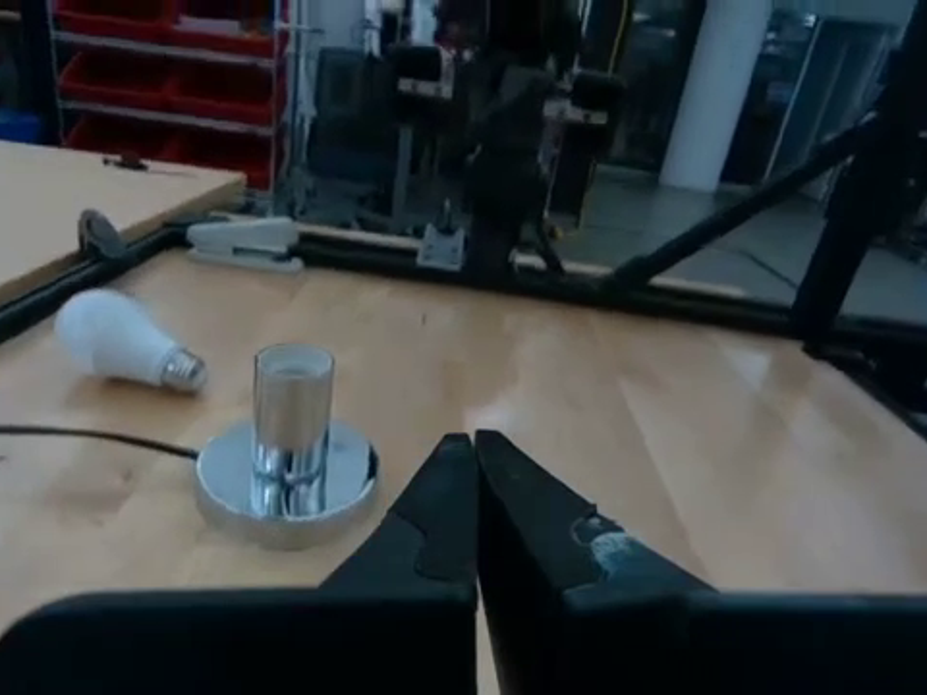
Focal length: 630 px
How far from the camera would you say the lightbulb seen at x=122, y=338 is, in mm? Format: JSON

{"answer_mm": 410}

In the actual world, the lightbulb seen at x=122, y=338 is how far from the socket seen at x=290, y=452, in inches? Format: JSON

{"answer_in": 6.8}

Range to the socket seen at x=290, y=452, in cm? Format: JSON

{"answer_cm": 31.3}

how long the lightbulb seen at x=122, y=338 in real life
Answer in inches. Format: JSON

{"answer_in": 3.8}

